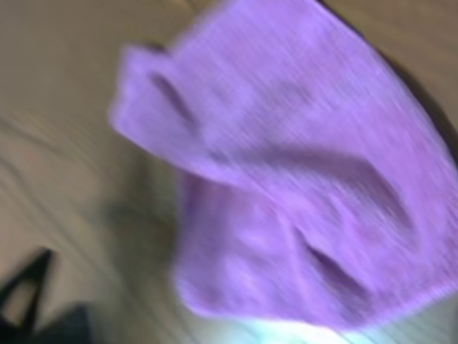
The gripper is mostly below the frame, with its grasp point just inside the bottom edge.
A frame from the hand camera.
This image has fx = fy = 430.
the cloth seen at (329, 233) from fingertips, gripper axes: 0.037 m right, 0.091 m down, 0.188 m forward
